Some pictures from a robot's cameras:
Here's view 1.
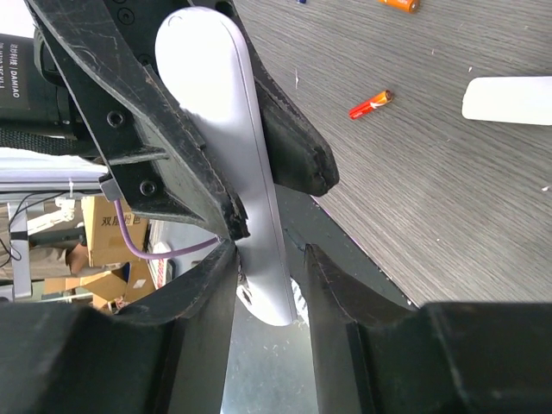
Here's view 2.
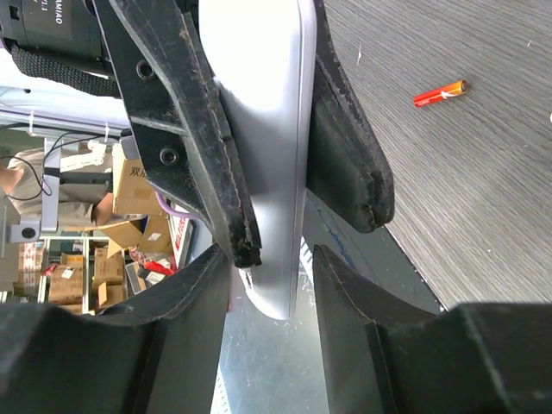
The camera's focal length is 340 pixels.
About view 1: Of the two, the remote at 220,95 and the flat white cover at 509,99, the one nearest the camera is the remote.
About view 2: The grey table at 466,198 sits 0.255 meters from the camera.
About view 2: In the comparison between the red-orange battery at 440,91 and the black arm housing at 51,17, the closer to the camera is the black arm housing.
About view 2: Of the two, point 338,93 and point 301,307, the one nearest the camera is point 338,93.
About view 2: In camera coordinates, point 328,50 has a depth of 0.082 meters.
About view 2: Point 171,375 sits 0.065 meters from the camera.
